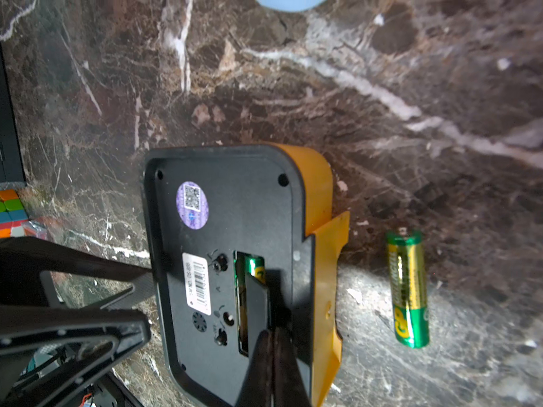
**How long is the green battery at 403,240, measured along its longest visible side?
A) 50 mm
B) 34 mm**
A) 50 mm

